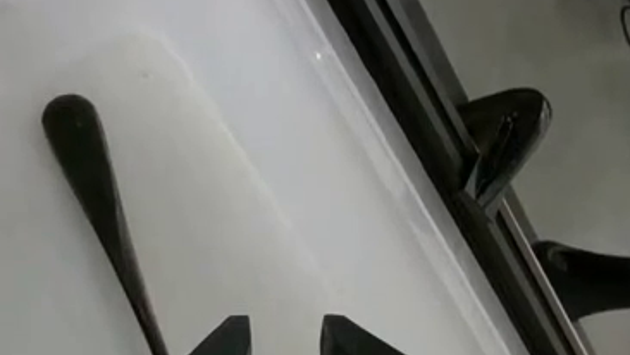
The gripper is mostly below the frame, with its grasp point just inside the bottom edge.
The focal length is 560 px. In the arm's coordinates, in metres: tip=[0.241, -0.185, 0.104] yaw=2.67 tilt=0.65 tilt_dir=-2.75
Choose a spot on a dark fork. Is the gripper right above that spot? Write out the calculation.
Dark fork: pixel (107, 209)
Going straight down, the gripper lands at: (146, 334)
Gap right in the picture ≈ -0.016 m
Gap up in the picture ≈ 0.045 m
Picture right, in the arm's axes = (cos(yaw), sin(yaw)) = (cos(2.67), sin(2.67)) = (-0.891, 0.454)
Picture up, in the arm's axes = (-sin(yaw), cos(yaw)) = (-0.454, -0.891)
Move = gap right × picture right + gap up × picture up = -0.016 × (-0.891, 0.454) + 0.045 × (-0.454, -0.891) = (-0.006, -0.047) m
New position = tip + move = (0.241, -0.185) + (-0.006, -0.047) = (0.235, -0.232) m
Length of the move = √((-0.006)² + (-0.047)²) = 0.047 m
Lined up (within 0.02 m)? 0.047 ≥ 0.02, so no
